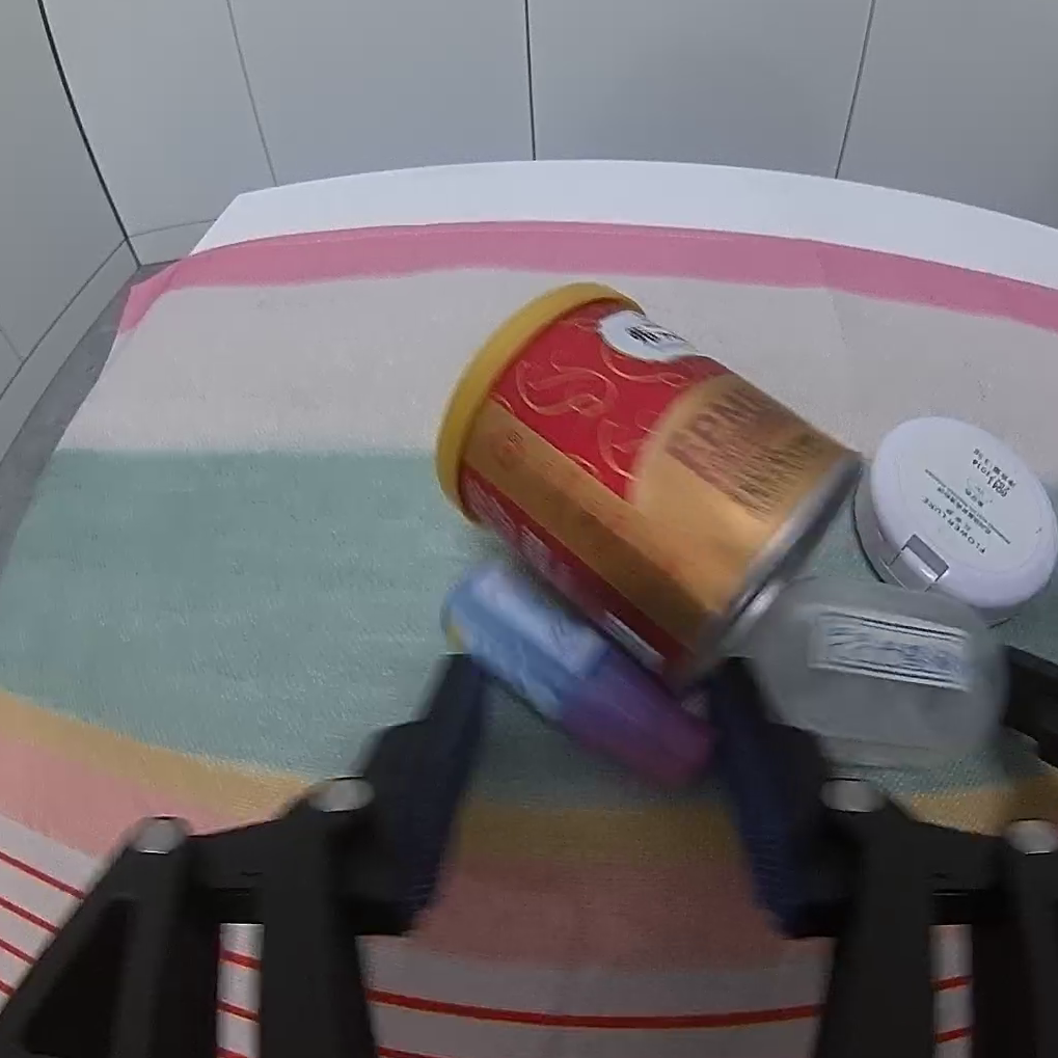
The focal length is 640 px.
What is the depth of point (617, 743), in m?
0.108
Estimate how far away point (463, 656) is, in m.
0.117
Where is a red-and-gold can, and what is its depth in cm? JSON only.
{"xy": [649, 488], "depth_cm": 9.5}
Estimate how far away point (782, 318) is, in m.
0.193
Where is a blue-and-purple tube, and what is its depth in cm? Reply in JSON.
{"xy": [576, 675], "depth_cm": 10.9}
